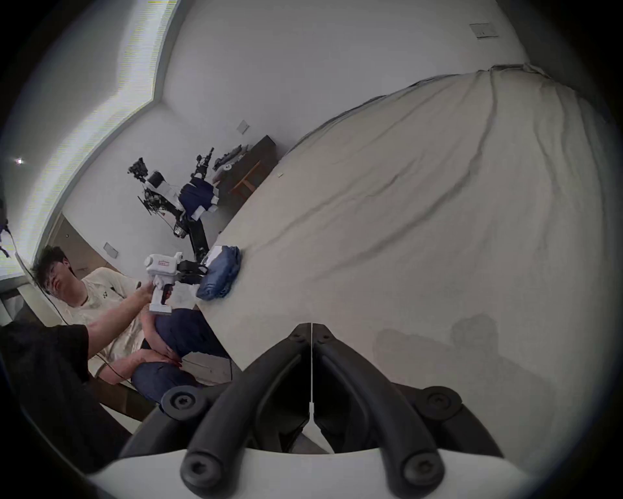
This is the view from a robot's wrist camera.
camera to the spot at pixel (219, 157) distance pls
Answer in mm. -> 2116
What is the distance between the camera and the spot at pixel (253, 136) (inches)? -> 65.3
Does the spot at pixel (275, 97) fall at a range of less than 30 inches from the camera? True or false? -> False
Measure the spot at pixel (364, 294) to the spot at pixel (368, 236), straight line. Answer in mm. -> 99
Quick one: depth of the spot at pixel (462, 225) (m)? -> 0.184
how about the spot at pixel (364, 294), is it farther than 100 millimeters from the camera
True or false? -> True
